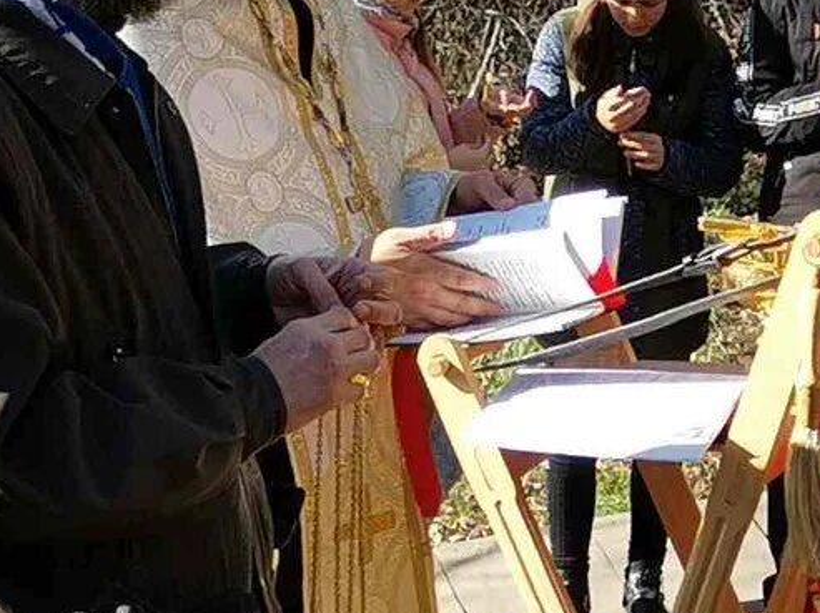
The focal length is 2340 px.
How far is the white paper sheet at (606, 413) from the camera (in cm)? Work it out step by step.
Endpoints: (482, 408), (732, 415)
True size ≈ 33.1 cm
Apparent size = sqrt((732 - 482)^2 + (415 - 408)^2) = 250 px
Depth = focal length * true size / apparent size = 2340 * 33.1 / 250 = 309.8 cm
